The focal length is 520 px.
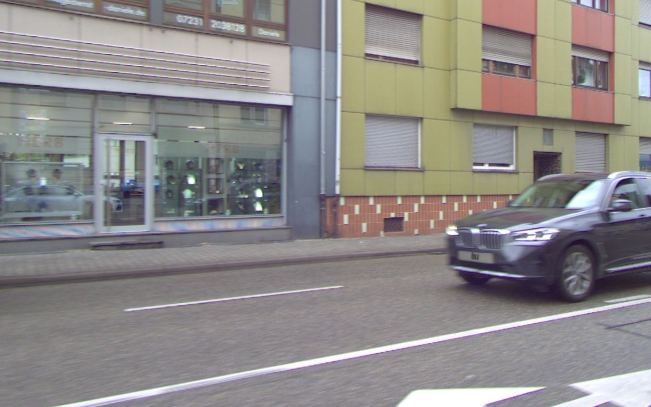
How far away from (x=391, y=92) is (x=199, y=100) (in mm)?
5482

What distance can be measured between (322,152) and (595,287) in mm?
8285

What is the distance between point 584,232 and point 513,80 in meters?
11.7

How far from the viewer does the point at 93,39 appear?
36.1 ft

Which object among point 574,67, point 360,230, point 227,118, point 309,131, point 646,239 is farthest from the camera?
point 227,118

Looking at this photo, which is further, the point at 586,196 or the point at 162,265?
the point at 162,265

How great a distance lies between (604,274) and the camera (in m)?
7.07

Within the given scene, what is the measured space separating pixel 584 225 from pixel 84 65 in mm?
9992

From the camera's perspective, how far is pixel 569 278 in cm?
692

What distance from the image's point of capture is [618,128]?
814 inches

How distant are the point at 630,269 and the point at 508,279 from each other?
2.47 meters

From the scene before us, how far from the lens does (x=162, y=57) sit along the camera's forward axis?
1179cm

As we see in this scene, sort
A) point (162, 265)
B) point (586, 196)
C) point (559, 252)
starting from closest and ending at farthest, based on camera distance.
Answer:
point (559, 252) < point (586, 196) < point (162, 265)

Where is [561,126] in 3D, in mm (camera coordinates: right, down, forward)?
(8669, -2746, 18839)

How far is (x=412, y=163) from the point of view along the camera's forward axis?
51.8 ft

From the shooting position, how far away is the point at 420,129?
1568 centimetres

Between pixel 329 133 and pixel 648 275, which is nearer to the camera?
pixel 648 275

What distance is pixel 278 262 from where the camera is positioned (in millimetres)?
10366

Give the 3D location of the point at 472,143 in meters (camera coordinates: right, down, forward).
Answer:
(4.86, -1.91, 16.98)

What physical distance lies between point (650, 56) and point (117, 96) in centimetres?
2141

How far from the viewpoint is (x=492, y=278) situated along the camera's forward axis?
25.9ft

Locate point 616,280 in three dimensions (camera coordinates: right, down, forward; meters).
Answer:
(4.37, 1.11, 7.78)

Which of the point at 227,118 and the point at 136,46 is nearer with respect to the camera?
the point at 136,46
